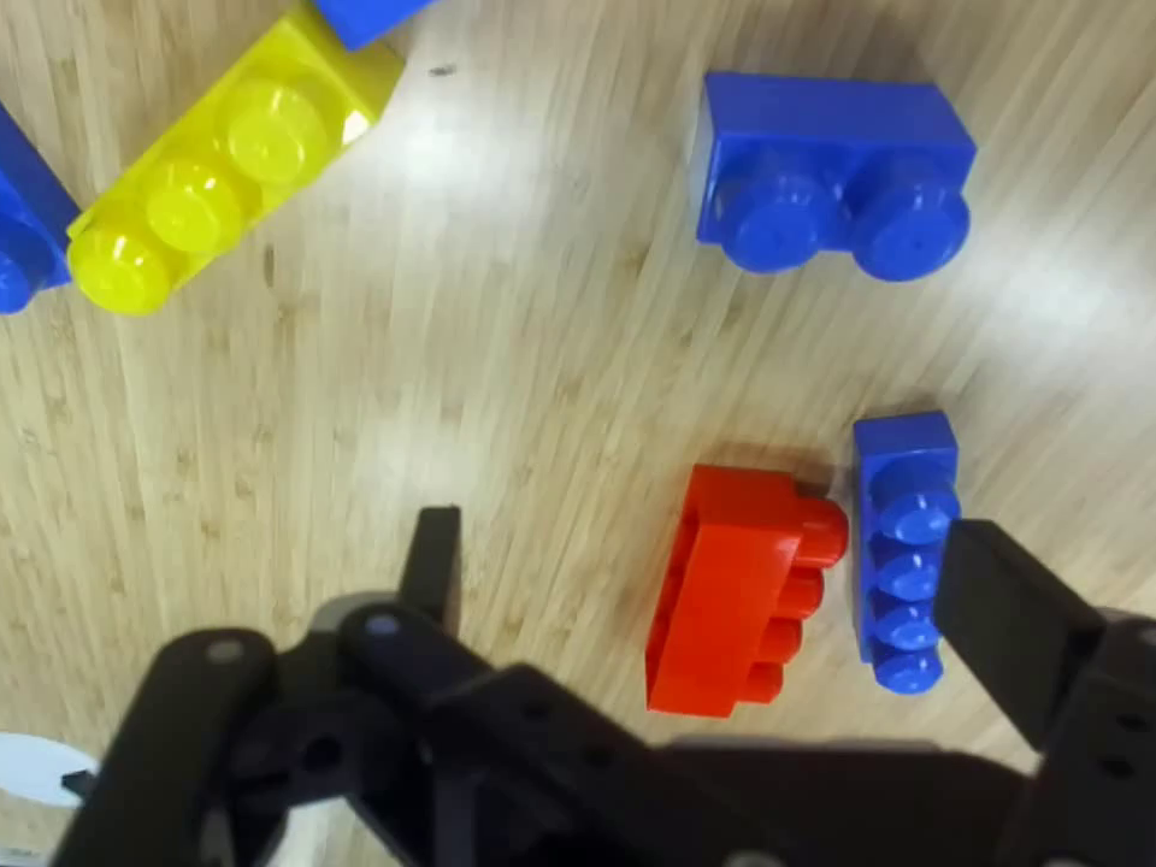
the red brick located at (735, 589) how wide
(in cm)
roughly 5.8 cm

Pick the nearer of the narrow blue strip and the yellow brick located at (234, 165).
Looks like the yellow brick.

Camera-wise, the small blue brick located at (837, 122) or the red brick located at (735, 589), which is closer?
The small blue brick is closer.

